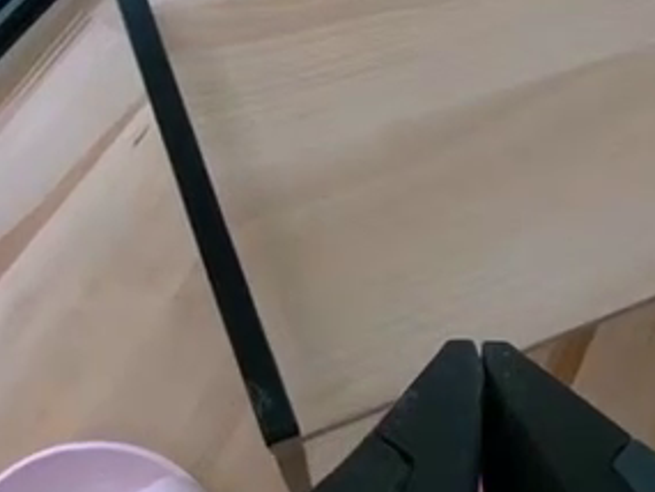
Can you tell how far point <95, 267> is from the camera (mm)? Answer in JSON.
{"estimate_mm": 438}

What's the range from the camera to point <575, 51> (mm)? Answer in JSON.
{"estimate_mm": 321}

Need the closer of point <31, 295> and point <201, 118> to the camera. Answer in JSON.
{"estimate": "point <201, 118>"}

